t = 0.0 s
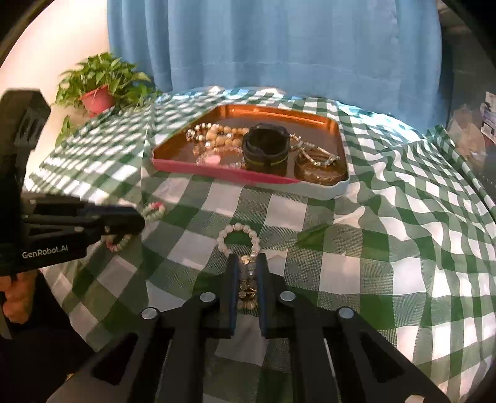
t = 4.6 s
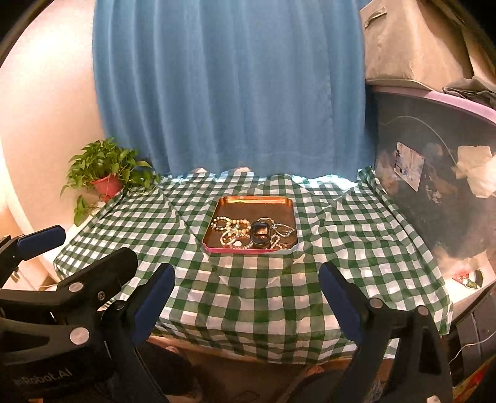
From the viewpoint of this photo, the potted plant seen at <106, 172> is 0.675 meters away.
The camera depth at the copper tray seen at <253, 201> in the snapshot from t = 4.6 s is 0.664 meters.
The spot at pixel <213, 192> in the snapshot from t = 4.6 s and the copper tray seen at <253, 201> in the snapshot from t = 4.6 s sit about 0.179 meters from each other.
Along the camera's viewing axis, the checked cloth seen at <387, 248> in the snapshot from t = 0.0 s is 0.125 meters out.
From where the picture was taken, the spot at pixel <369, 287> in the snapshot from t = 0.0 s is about 0.106 meters away.
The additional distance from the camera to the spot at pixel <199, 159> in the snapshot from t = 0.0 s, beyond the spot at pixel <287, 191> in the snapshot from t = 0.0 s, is 0.052 meters.
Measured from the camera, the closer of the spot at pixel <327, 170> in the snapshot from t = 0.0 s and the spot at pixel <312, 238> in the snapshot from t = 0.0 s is the spot at pixel <312, 238> in the snapshot from t = 0.0 s.
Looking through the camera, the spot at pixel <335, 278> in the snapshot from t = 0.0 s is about 0.118 meters away.
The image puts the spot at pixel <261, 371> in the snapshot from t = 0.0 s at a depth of 0.079 meters.
